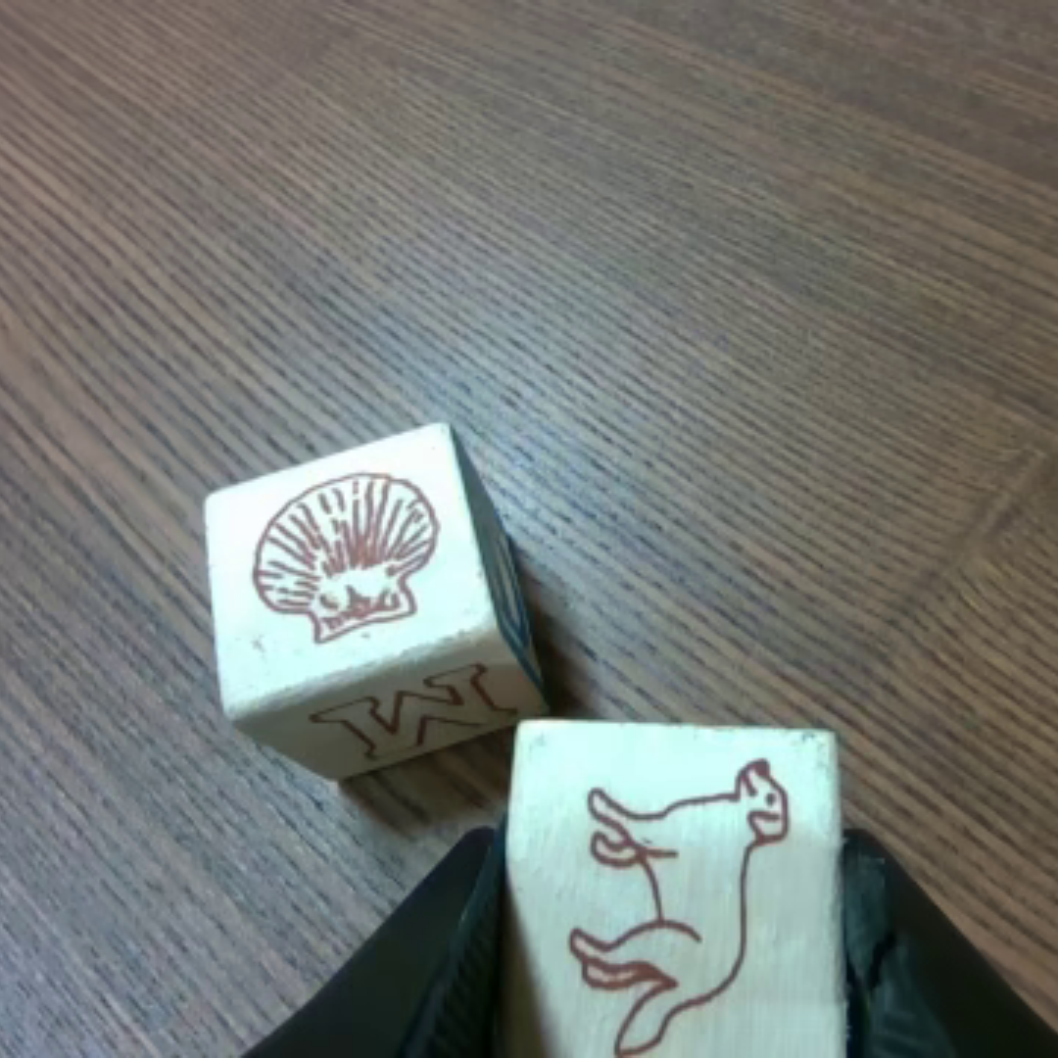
**Question:** If this photo were mirrored side-to-side, on which side of centre would the shell drawing be: right or left?
**Answer:** Right.

**Question:** Does moving the shell drawing to the image centre require decreasing its x-coordinate?
**Answer:** No.

